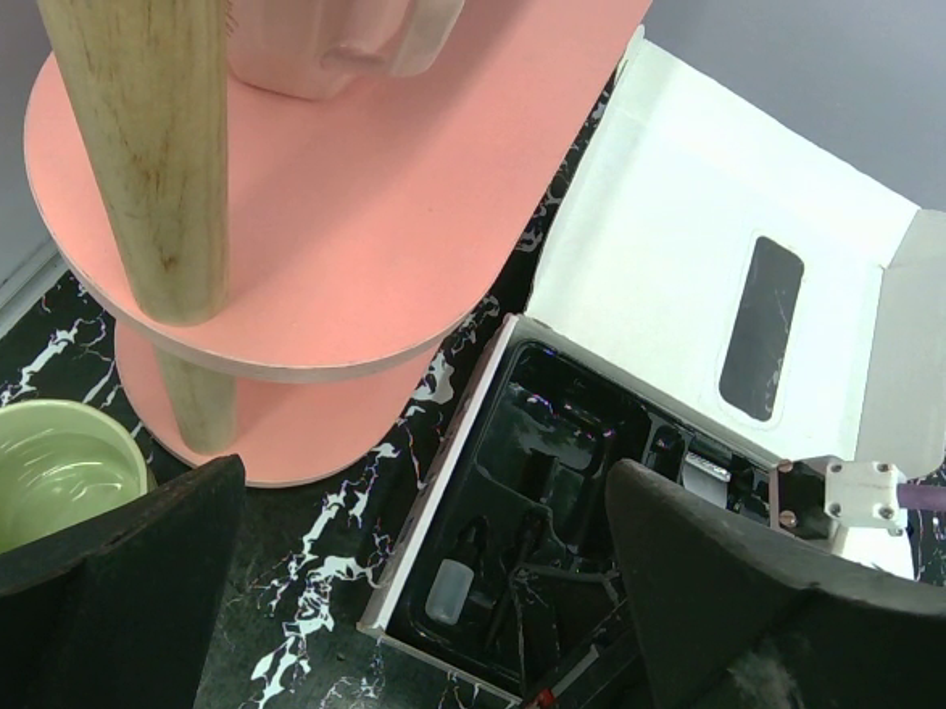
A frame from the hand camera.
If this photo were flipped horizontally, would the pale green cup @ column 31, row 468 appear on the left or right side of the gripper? Right
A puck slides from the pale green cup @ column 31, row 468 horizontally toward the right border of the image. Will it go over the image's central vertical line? Yes
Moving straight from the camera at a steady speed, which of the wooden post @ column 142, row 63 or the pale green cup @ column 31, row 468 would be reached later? The pale green cup
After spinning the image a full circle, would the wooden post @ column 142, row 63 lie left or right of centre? Left
